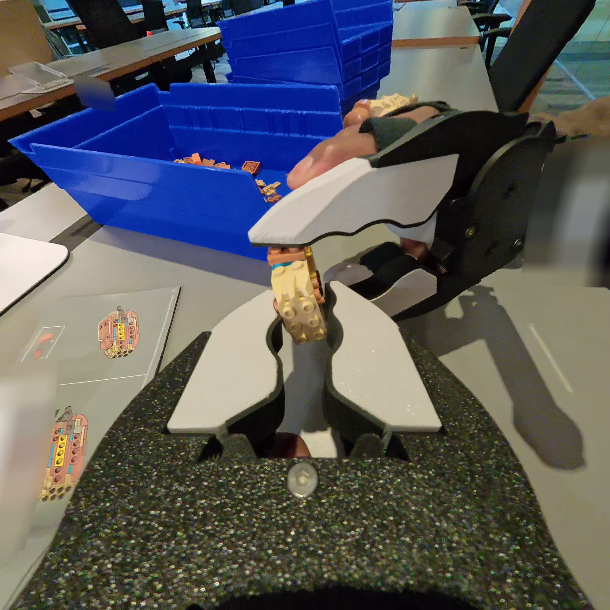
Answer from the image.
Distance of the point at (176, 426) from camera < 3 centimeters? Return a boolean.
false
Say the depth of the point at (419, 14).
173.0 centimeters
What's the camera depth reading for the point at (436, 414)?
6.6 centimeters
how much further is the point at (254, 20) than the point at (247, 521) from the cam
43.0 centimeters
